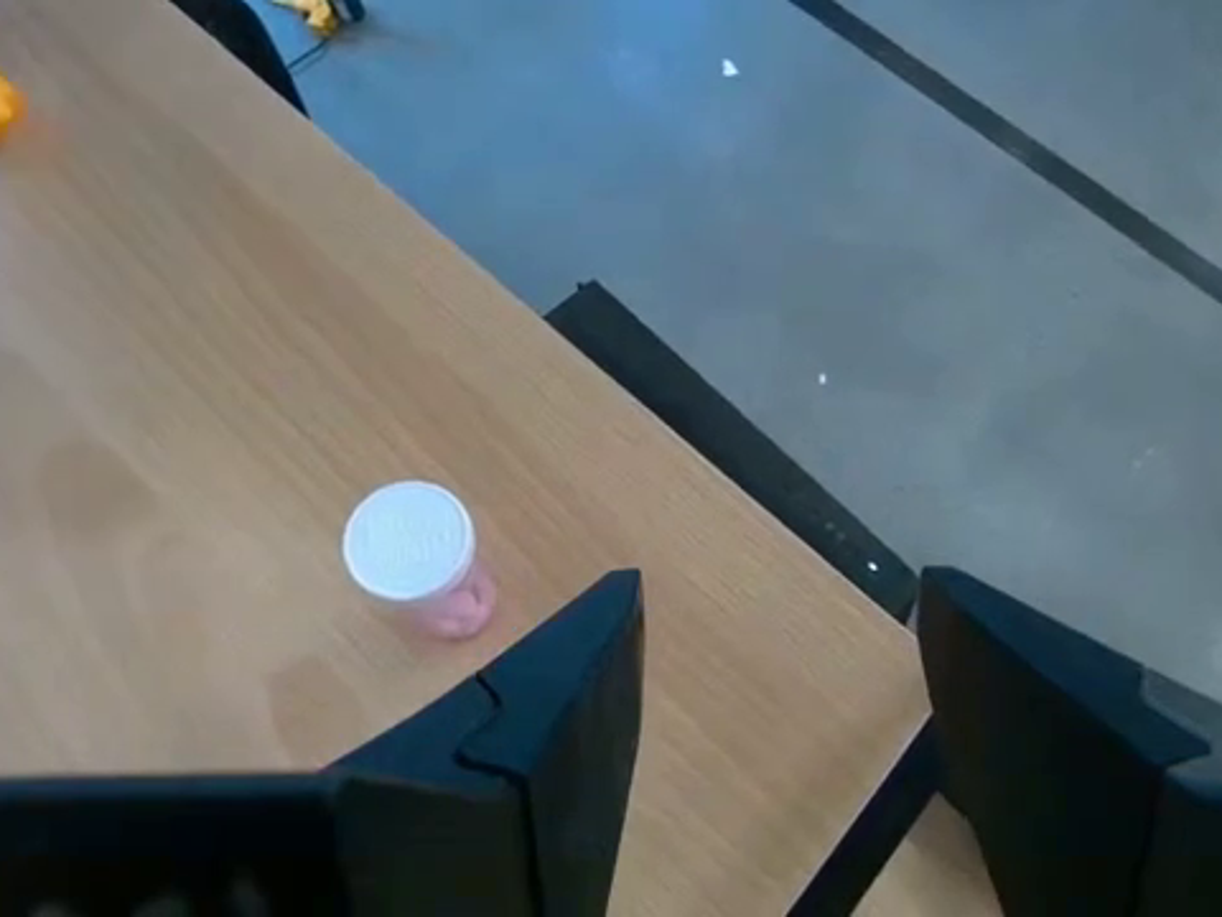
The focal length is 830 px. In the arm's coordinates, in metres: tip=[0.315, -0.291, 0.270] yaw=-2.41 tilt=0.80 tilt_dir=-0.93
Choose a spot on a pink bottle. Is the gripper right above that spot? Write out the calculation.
Pink bottle: at (416, 554)
Spot straight below the gripper: (714, 724)
Gap right in the image ≈ -0.068 m
Gap up in the image ≈ 0.025 m
Image right, in the arm's axes = (cos(yaw), sin(yaw)) = (cos(-2.41), sin(-2.41)) = (-0.744, -0.668)
Image up, in the arm's axes = (-sin(yaw), cos(yaw)) = (0.668, -0.744)
Move = gap right × image right + gap up × image up = -0.068 × (-0.744, -0.668) + 0.025 × (0.668, -0.744) = (0.067, 0.027) m
Goal = tip + move = (0.315, -0.291) + (0.067, 0.027) = (0.382, -0.264) m
Distance to move = √(0.067² + 0.027²) = 0.072 m
Lined up (within 0.02 m)? 0.072 ≥ 0.02, so no
